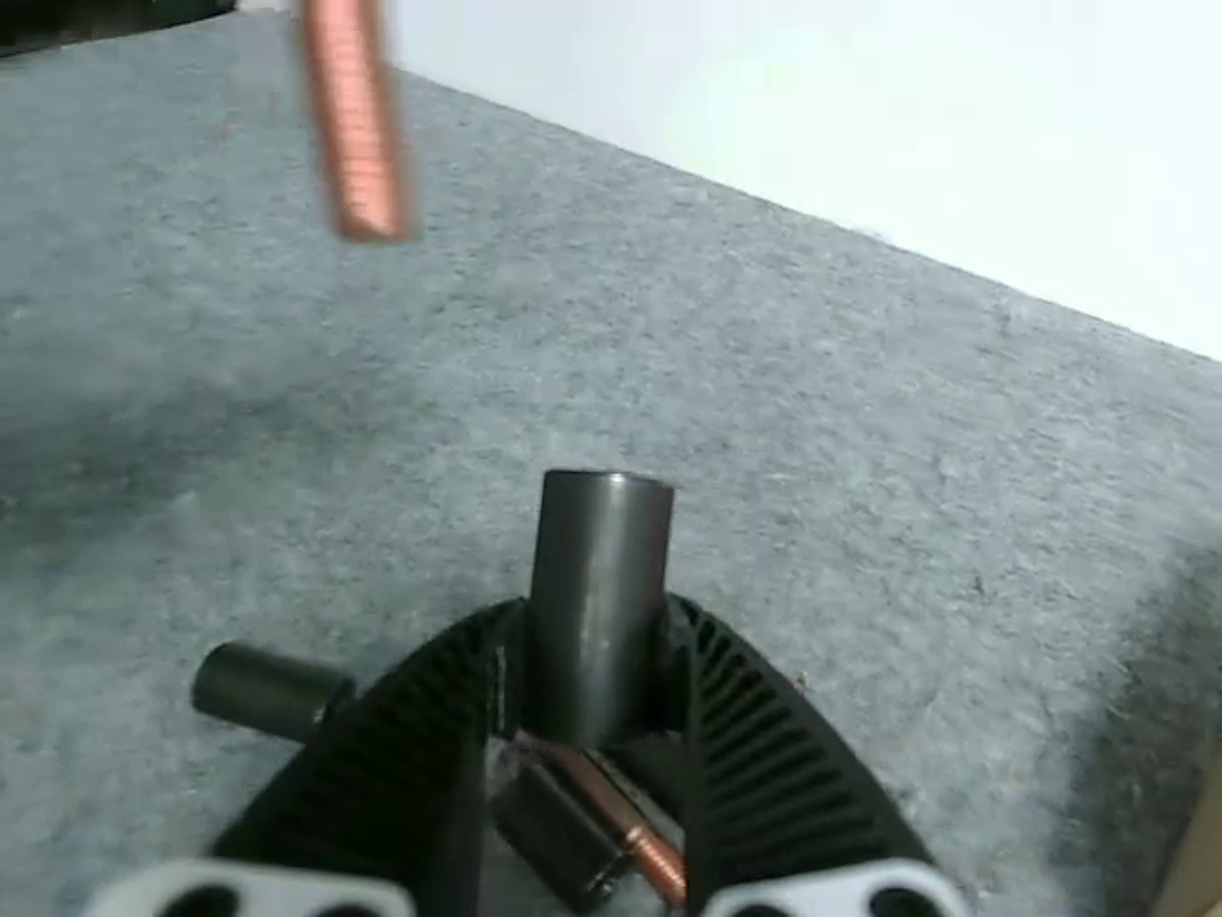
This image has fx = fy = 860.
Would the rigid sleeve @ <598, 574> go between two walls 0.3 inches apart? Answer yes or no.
no
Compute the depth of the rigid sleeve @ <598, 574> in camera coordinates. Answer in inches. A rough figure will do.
5 inches
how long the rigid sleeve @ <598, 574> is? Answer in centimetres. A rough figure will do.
4 centimetres
